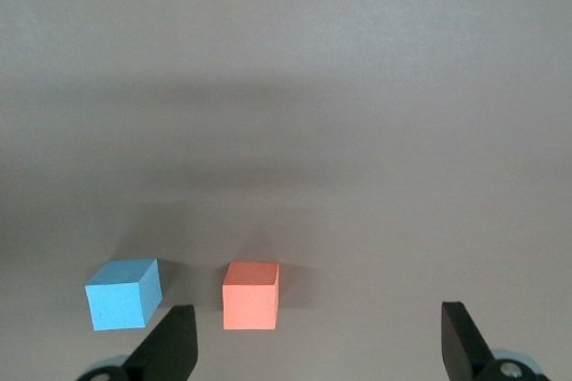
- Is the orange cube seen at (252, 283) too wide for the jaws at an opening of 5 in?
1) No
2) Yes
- 1
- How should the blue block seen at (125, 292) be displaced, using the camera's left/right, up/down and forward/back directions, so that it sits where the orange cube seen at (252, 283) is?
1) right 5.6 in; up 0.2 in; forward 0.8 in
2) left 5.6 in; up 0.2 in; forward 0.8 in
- 1
